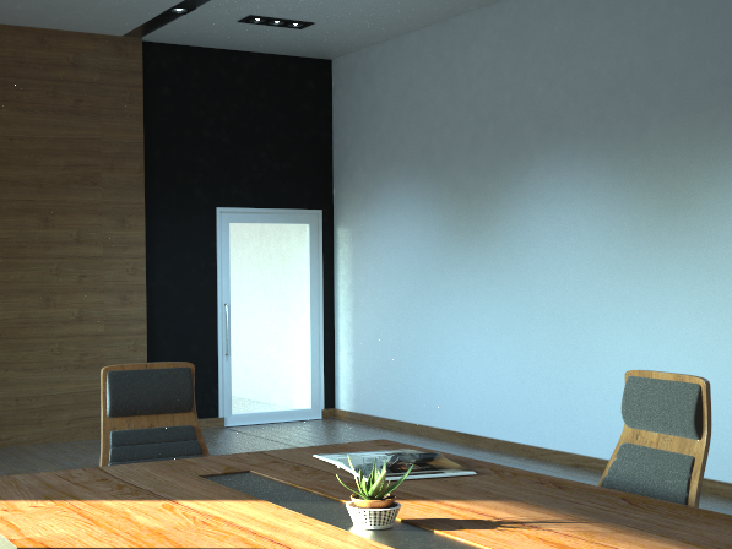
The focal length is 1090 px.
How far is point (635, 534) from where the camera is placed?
2.80m

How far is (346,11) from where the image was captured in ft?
30.5

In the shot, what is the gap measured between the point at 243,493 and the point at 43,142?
22.8 feet

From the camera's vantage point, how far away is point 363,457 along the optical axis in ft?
12.4

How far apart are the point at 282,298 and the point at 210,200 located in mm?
1263

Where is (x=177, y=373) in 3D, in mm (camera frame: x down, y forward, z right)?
(402, 4368, -768)

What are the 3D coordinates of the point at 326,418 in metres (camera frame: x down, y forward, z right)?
(1.49, 11.21, -0.41)

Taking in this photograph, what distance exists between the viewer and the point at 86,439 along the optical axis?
31.8 ft

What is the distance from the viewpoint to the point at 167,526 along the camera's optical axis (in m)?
2.85

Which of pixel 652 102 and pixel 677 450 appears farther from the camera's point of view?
pixel 652 102

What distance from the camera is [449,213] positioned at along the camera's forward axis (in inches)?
382

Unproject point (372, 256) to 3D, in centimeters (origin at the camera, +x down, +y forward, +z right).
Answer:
(-17, 1072, 6)

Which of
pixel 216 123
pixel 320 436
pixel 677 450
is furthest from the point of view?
pixel 216 123

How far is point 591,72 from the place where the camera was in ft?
27.1

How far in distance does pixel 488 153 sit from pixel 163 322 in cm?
344

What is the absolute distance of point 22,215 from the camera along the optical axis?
9.42 m

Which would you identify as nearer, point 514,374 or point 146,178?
point 514,374

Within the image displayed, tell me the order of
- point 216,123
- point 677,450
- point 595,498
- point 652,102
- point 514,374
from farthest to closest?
point 216,123, point 514,374, point 652,102, point 677,450, point 595,498

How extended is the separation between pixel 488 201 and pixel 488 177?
0.20 m

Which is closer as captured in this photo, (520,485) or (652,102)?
(520,485)

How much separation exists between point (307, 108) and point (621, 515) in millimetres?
8550

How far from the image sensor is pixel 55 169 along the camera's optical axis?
378 inches

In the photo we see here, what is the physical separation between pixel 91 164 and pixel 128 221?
62cm
